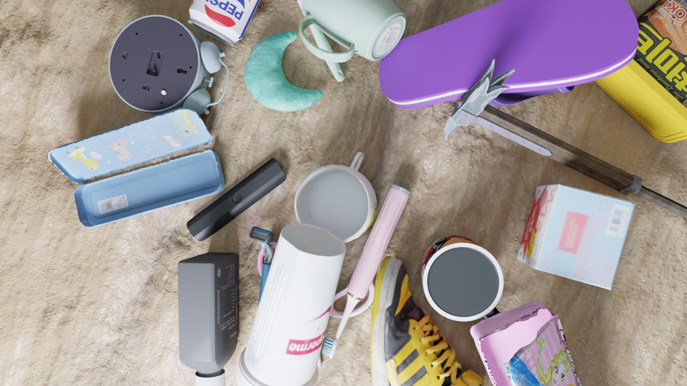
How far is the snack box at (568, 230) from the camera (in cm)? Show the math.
Edge pixels: (527, 220), (623, 247)
Actual span parallel to the image plane ≈ 10.9 cm
Span in pixels = √((623 − 527)² + (247 − 220)²) = 100 px
Focal length ≈ 490 px
Depth = focal length × actual span ÷ span in pixels = 490 × 10.9 ÷ 100 = 53.4 cm
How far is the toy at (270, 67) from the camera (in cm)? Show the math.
Edge pixels: (263, 38), (295, 110)
Actual span parallel to the image plane ≈ 10.0 cm
Span in pixels = √((295 − 263)² + (110 − 38)²) = 79 px
Depth = focal length × actual span ÷ span in pixels = 490 × 10.0 ÷ 79 = 62.0 cm
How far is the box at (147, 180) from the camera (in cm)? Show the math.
Edge pixels: (75, 200), (217, 155)
Actual span parallel to the image plane ≈ 19.5 cm
Span in pixels = √((217 − 75)² + (200 − 155)²) = 149 px
Depth = focal length × actual span ÷ span in pixels = 490 × 19.5 ÷ 149 = 64.1 cm
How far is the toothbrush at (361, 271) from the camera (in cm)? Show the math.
Edge pixels: (408, 190), (324, 355)
Actual span parallel to the image plane ≈ 22.4 cm
Span in pixels = √((408 − 324)² + (355 − 190)²) = 185 px
Depth = focal length × actual span ÷ span in pixels = 490 × 22.4 ÷ 185 = 59.3 cm
